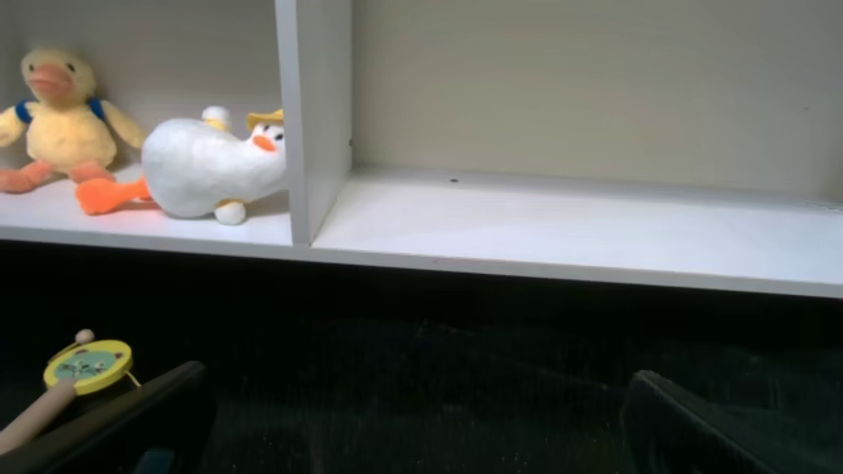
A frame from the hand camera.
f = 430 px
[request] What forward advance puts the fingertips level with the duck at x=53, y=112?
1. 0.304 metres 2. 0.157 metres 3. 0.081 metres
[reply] 1. 0.304 metres
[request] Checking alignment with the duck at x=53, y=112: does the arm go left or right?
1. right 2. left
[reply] 2. left
